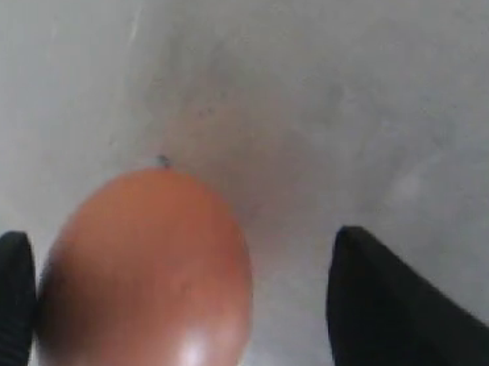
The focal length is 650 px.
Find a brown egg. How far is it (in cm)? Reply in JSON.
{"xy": [143, 325], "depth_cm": 10.7}
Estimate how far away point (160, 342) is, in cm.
10.6
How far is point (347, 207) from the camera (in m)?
0.137
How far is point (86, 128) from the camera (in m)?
0.161
